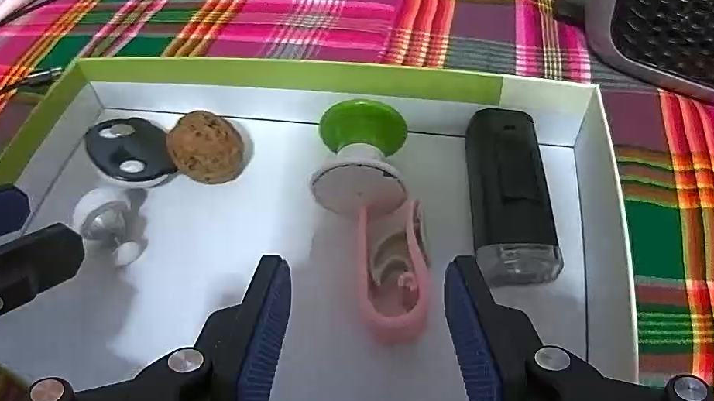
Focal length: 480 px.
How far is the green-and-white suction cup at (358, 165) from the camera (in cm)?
16.9
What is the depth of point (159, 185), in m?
0.19
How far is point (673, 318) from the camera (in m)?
0.14
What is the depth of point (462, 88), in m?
0.18
